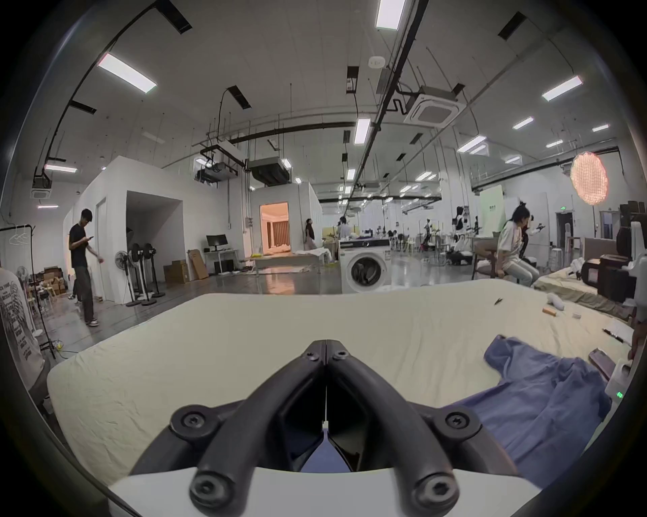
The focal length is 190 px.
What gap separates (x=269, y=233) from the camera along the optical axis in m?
7.34

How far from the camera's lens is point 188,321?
0.69 metres

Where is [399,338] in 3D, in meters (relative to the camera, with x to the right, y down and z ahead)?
(0.233, 0.243, 0.525)

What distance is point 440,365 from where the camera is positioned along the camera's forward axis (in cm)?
36.0

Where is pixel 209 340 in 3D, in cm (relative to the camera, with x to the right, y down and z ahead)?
(-40.3, 28.6, 55.7)

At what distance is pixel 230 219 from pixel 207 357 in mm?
6861

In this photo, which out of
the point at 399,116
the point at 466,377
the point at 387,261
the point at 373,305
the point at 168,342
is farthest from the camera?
the point at 399,116

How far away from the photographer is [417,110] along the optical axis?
2648 millimetres

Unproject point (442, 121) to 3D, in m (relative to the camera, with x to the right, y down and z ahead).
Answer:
(2.525, -2.921, 2.834)

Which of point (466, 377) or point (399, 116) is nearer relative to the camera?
point (466, 377)

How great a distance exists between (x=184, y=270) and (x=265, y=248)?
344.4 centimetres

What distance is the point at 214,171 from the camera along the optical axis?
5.10 m

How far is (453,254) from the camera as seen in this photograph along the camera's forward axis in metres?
4.25

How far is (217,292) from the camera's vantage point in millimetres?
3502

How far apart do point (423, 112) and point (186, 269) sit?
6.88 meters

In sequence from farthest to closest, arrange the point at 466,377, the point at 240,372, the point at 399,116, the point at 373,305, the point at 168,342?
1. the point at 399,116
2. the point at 373,305
3. the point at 168,342
4. the point at 240,372
5. the point at 466,377

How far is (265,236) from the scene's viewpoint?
24.084 feet

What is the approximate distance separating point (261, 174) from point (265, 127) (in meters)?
1.87

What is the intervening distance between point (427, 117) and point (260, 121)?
5222 millimetres

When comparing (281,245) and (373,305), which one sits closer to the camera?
(373,305)

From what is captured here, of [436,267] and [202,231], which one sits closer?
[436,267]

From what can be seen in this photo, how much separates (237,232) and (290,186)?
2656 mm

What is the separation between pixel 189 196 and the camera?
15.203ft
